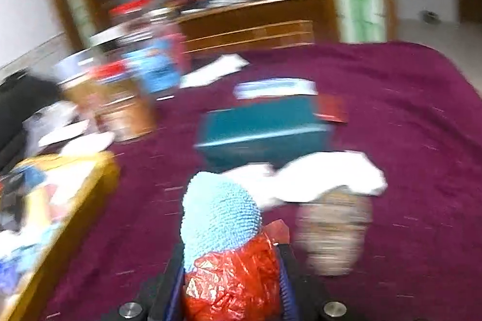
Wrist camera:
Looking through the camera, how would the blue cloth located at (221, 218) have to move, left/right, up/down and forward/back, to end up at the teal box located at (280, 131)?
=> right: 57 mm; up: 63 mm; forward: 221 mm
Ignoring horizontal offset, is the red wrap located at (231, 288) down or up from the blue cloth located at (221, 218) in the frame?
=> down
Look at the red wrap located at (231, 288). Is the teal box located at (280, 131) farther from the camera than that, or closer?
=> farther
